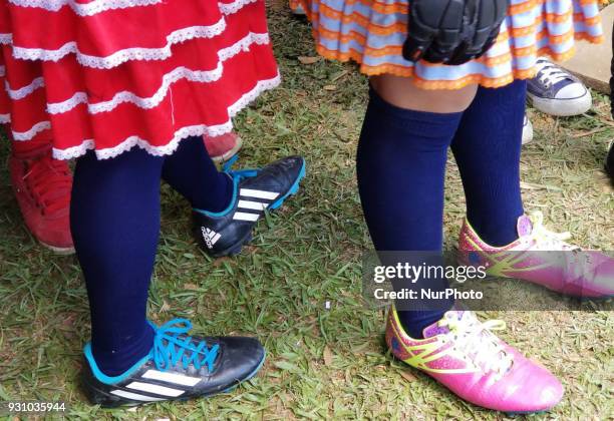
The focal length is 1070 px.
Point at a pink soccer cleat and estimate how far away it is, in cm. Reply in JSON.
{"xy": [477, 364], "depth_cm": 151.3}
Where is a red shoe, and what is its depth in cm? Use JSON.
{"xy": [44, 198], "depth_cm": 174.5}
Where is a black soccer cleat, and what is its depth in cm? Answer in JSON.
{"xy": [175, 369], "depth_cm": 149.2}
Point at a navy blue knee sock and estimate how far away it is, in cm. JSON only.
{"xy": [404, 185], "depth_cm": 137.8}
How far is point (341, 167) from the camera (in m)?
1.95
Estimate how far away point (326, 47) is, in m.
1.25
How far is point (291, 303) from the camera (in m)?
1.68
